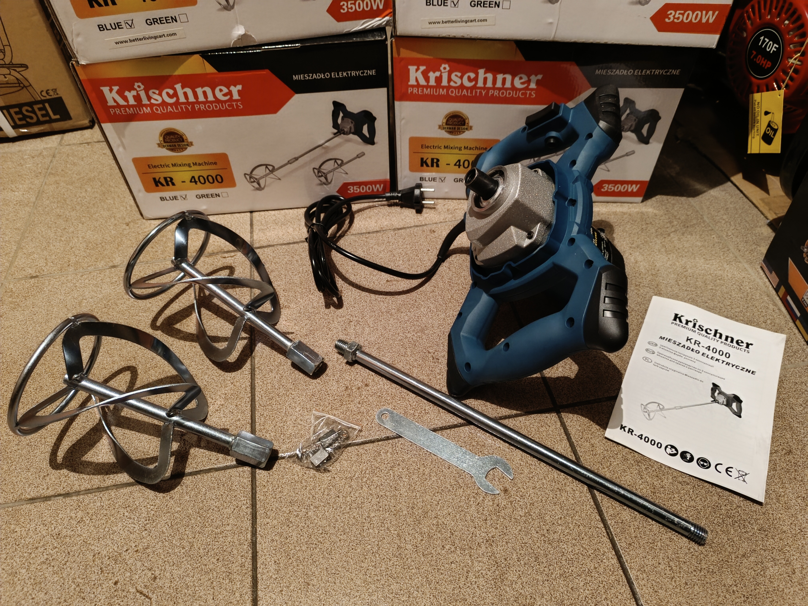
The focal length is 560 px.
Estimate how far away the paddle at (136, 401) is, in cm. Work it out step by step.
Edge pixels: (28, 362), (270, 456)
Actual size ≈ 24.0 cm
Apparent size = √((270 − 28)² + (456 − 362)²) = 260 px
Depth = focal length × actual size ÷ apparent size = 560 × 24.0 ÷ 260 = 51.7 cm
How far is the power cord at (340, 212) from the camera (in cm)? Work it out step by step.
Edge pixels: (309, 252), (464, 219)
Actual size ≈ 20.1 cm
Apparent size = √((464 − 309)² + (252 − 219)²) = 158 px
Depth = focal length × actual size ÷ apparent size = 560 × 20.1 ÷ 158 = 71.2 cm
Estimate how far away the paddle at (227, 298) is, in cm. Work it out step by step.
Edge pixels: (145, 236), (317, 371)
Actual size ≈ 23.7 cm
Apparent size = √((317 − 145)² + (371 − 236)²) = 219 px
Depth = focal length × actual size ÷ apparent size = 560 × 23.7 ÷ 219 = 60.6 cm
